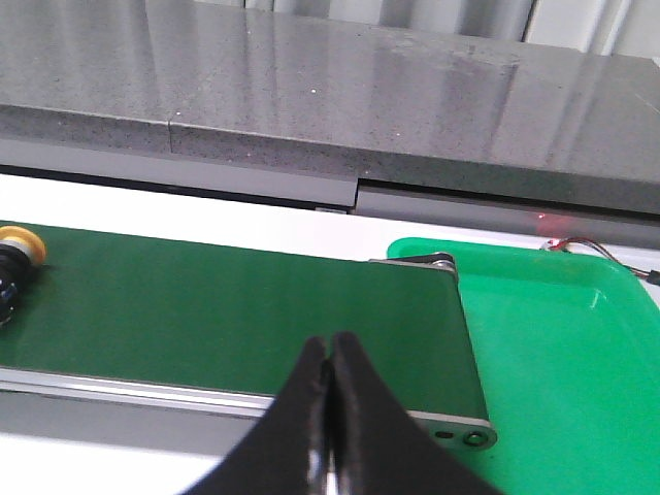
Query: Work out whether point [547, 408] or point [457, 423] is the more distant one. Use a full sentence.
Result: Measured from the camera, the farther of point [547, 408] and point [457, 423] is point [547, 408].
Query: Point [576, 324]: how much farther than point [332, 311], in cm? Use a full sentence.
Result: The depth of point [576, 324] minus the depth of point [332, 311] comes out to 11.8 cm.
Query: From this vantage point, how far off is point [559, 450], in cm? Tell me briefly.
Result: The camera is separated from point [559, 450] by 38.4 cm.
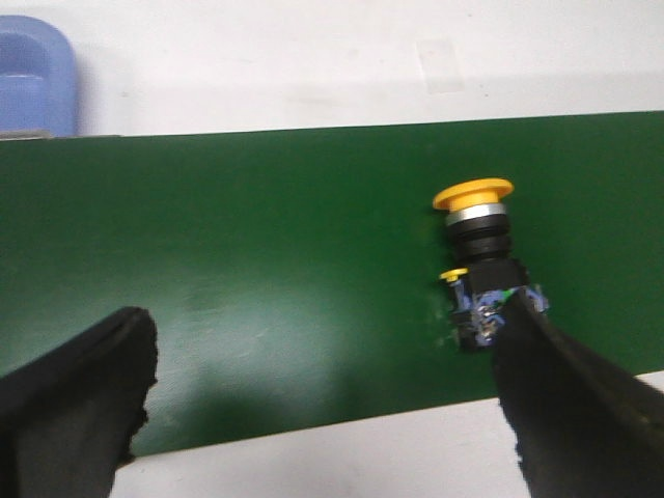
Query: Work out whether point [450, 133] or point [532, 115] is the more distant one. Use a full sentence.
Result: Measured from the camera, the farther of point [450, 133] and point [532, 115] is point [532, 115].
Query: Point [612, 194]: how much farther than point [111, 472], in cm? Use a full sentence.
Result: The depth of point [612, 194] minus the depth of point [111, 472] comes out to 19.8 cm.
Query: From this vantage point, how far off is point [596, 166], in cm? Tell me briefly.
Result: The camera is separated from point [596, 166] by 29.3 cm.
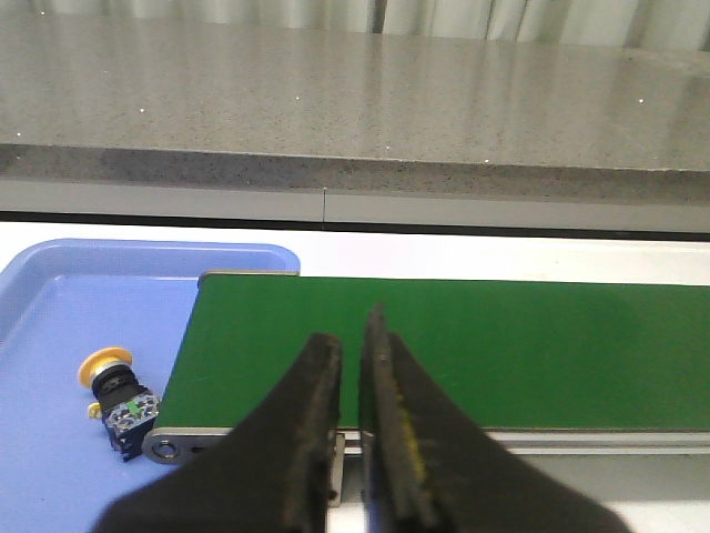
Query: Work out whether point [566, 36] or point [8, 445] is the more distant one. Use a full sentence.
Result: Measured from the camera, the farther of point [566, 36] and point [8, 445] is point [566, 36].
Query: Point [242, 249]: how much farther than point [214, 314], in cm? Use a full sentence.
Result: The depth of point [242, 249] minus the depth of point [214, 314] comes out to 13.9 cm.
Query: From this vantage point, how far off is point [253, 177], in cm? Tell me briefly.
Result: The camera is separated from point [253, 177] by 59.3 cm.
